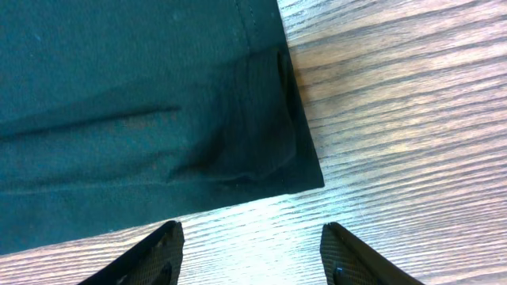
The lateral correction needed for the black cloth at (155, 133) is to the left.
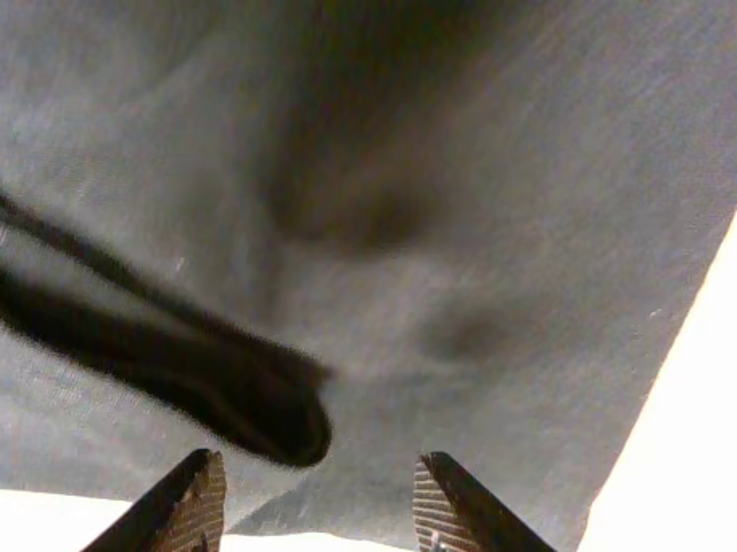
The lateral correction needed for the black cloth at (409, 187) is to the right.
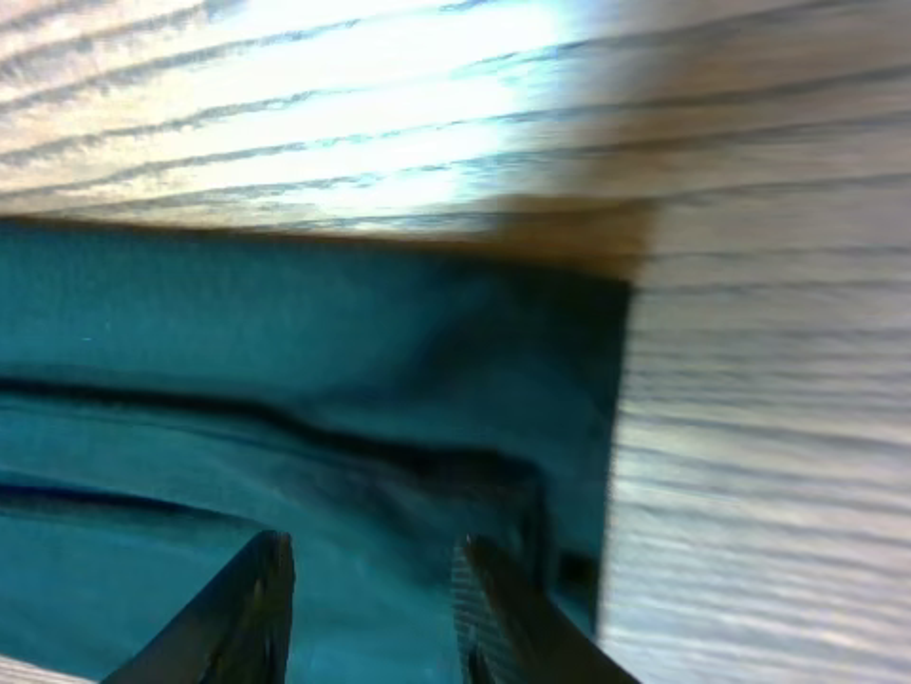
The lateral correction needed for the black garment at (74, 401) is to the left.
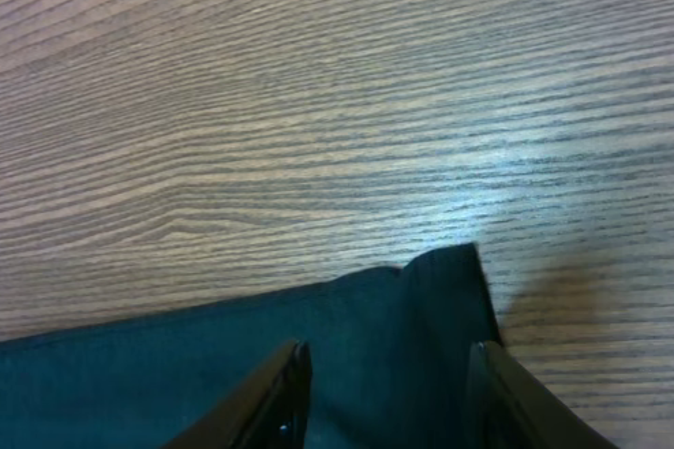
The lateral correction needed for the black cloth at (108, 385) is to the left.
